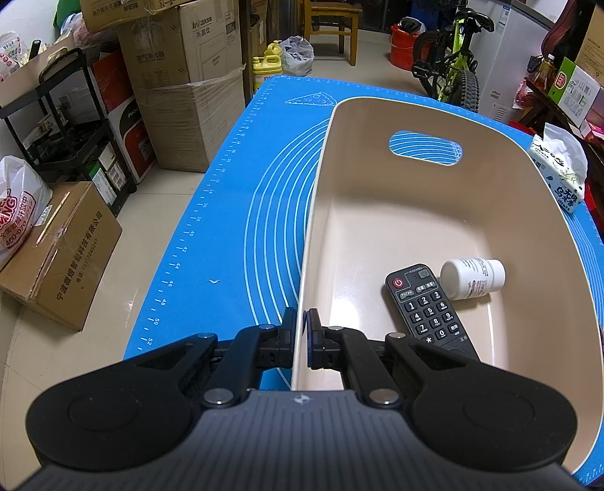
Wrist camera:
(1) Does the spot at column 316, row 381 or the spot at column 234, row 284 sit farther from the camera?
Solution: The spot at column 234, row 284.
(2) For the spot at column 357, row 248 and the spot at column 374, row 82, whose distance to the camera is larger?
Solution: The spot at column 374, row 82.
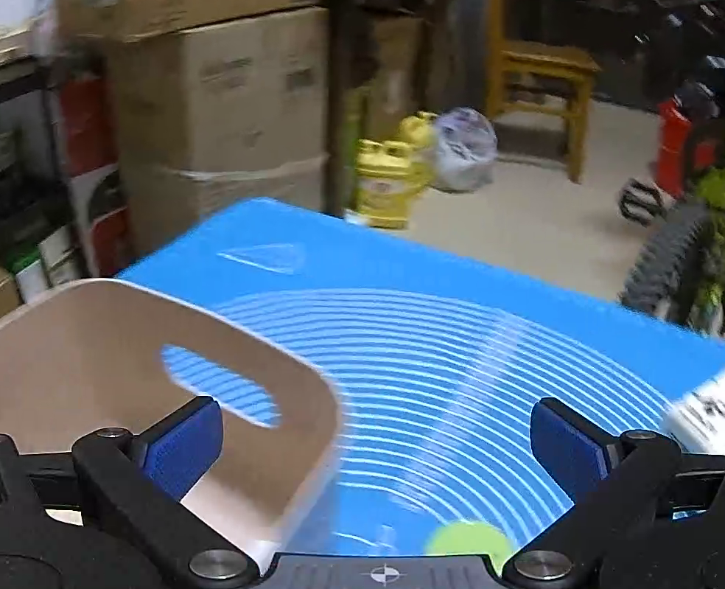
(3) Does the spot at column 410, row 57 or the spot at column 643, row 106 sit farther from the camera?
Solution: The spot at column 643, row 106.
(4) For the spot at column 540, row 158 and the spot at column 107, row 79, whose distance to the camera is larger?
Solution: The spot at column 540, row 158.
